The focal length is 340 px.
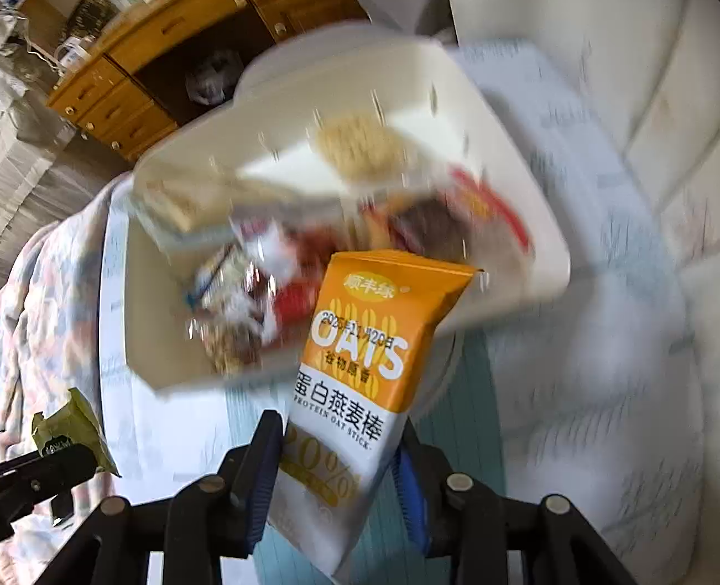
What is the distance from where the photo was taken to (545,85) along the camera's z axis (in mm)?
291

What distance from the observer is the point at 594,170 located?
255 mm

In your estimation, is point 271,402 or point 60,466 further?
point 271,402

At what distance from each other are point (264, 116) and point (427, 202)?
19.8 centimetres

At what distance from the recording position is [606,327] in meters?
0.221

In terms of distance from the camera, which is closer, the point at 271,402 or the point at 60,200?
the point at 271,402

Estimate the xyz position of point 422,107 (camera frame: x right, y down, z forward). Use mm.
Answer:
(66, -191, 308)

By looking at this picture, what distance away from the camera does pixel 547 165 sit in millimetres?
267

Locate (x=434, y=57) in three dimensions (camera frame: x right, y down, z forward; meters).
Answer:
(0.070, -0.213, 0.248)

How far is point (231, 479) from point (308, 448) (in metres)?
0.027

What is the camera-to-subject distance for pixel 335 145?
275 millimetres

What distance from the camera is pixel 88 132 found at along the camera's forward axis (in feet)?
3.018

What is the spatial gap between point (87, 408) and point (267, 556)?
0.735 feet

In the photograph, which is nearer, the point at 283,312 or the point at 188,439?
the point at 283,312

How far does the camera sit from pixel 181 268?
1.001 ft

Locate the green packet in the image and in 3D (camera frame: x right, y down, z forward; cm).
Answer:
(67, 431), at (-13.2, 5.9, 10.1)

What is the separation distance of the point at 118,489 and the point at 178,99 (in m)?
1.392

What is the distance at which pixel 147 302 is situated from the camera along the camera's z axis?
0.248 metres
